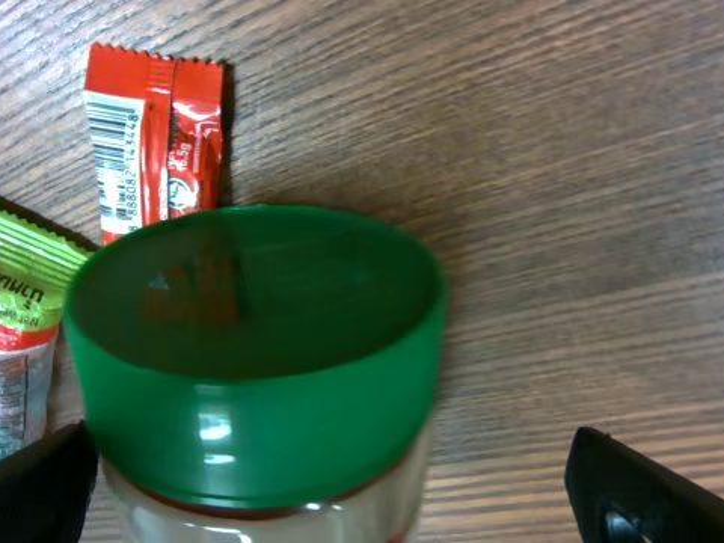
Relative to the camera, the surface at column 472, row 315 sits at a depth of 12.3 cm.
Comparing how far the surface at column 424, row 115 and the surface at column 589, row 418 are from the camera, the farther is the surface at column 589, row 418.
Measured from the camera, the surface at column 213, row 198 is 11.6 cm away.
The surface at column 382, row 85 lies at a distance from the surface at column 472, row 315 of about 5.9 cm.
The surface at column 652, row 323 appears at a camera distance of 11.6 cm.
